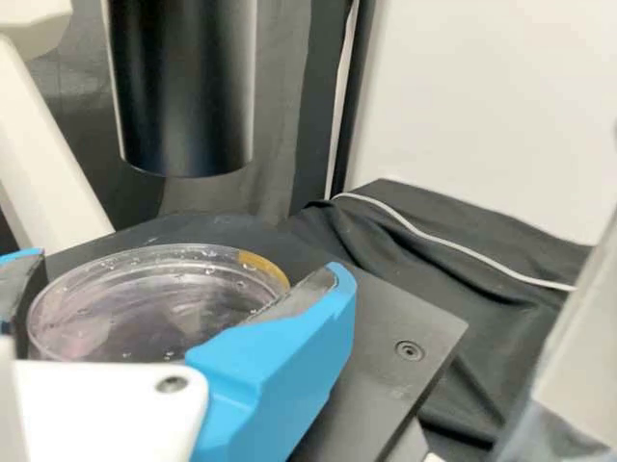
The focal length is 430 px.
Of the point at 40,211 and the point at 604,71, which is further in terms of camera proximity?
the point at 604,71

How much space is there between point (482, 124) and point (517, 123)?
5.4cm

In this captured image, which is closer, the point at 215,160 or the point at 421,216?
the point at 215,160

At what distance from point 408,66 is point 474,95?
129mm

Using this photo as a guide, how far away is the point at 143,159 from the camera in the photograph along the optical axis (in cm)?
13.1

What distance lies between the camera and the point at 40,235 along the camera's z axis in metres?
0.230

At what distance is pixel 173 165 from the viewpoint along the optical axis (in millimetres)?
130

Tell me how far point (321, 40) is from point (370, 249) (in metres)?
0.421

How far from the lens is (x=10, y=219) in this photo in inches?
9.33

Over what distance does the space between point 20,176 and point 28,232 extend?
30 mm

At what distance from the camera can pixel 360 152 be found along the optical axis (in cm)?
86.9

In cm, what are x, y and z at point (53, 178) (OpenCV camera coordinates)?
(-13.9, -2.8, 23.9)

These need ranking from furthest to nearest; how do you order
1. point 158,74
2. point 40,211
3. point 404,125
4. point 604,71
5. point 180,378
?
point 404,125
point 604,71
point 40,211
point 158,74
point 180,378

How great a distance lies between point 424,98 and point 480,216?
230 mm

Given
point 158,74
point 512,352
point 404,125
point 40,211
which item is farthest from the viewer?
point 404,125

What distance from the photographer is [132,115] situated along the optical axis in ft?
0.414

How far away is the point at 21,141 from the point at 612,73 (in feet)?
2.241

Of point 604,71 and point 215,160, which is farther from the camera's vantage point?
point 604,71

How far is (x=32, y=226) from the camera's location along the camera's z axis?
0.756 feet

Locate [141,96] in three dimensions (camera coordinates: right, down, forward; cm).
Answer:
(-4.7, -3.7, 12.2)

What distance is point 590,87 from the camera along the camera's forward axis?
0.604 metres

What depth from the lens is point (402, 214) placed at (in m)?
0.688

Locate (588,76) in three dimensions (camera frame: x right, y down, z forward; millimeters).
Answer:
(387, -213, 601)
